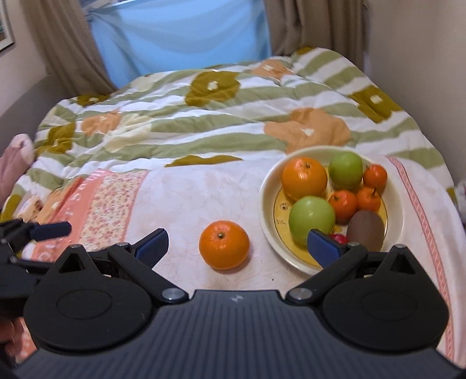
To grasp the loose orange seen at 223,244, the gripper must open about 5.7 centimetres.
The loose orange seen at 223,244 is at a depth of 22.5 centimetres.
